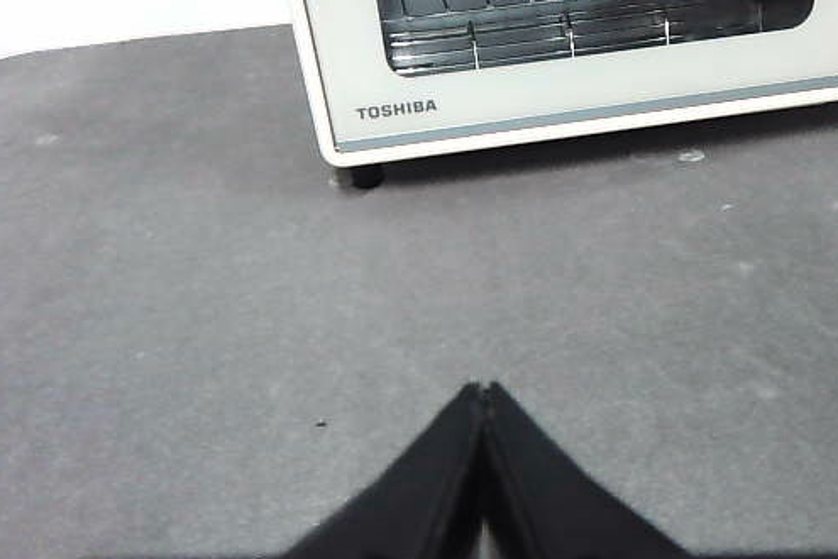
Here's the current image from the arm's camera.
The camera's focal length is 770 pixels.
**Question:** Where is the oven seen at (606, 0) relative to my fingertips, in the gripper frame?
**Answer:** 2.4 inches right, then 2.1 inches up, then 11.9 inches forward

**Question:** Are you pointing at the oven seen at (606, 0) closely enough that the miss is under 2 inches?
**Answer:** no

